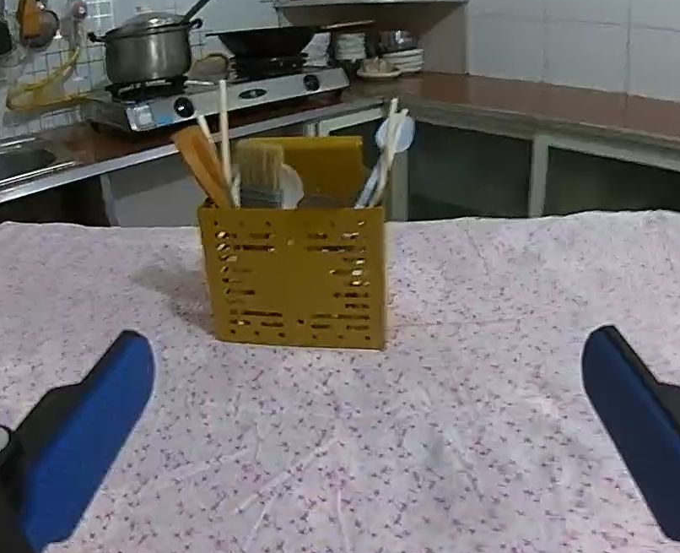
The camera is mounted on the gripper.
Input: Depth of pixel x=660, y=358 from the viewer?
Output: 0.38 m.
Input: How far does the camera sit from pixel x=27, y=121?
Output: 1.30 m.
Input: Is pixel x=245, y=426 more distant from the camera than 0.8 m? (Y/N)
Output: N.
